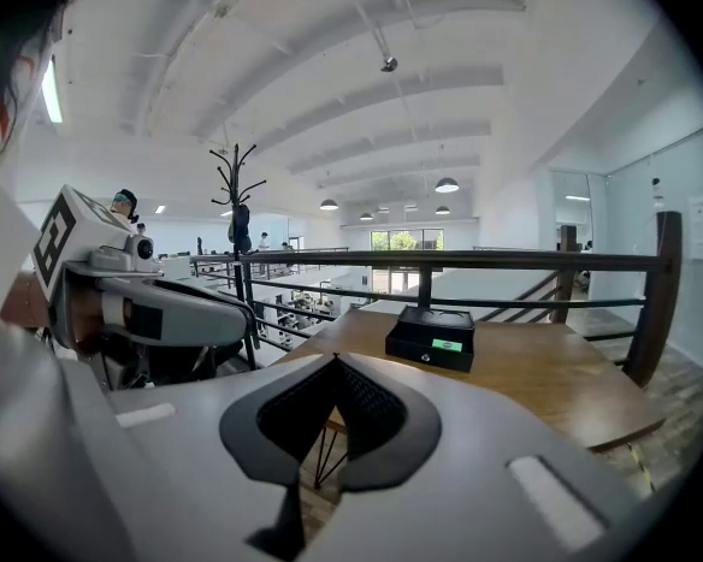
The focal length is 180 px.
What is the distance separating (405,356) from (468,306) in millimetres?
509

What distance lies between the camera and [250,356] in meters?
1.10

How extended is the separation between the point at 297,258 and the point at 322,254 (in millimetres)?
180

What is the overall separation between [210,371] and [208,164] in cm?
445.2

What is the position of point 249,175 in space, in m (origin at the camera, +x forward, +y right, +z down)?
(3.769, -2.571, -2.674)

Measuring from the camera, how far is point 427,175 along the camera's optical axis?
451.5cm

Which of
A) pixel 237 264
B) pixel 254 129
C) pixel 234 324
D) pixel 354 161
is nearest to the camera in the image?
pixel 234 324

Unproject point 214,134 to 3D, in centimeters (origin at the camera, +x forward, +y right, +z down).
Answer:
(221.5, -250.6, -268.9)

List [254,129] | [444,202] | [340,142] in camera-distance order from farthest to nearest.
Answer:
[444,202]
[340,142]
[254,129]

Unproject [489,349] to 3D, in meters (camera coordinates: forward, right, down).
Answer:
(0.483, 0.431, 0.219)

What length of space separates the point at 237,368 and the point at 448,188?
4496mm

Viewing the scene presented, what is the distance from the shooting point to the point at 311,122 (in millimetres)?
2769

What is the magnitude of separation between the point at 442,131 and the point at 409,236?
3.51 meters

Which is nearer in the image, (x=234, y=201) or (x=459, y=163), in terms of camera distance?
(x=234, y=201)

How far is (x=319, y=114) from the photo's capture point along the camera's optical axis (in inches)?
102.82

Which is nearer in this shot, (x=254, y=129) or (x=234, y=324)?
(x=234, y=324)

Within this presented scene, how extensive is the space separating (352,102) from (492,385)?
12.870 feet

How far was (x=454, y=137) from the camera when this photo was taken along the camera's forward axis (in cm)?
287.2

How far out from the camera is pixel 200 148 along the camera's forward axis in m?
2.41

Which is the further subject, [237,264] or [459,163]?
[459,163]

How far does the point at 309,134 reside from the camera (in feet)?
10.35

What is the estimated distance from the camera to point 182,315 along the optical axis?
0.09m

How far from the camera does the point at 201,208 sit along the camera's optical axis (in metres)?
3.48
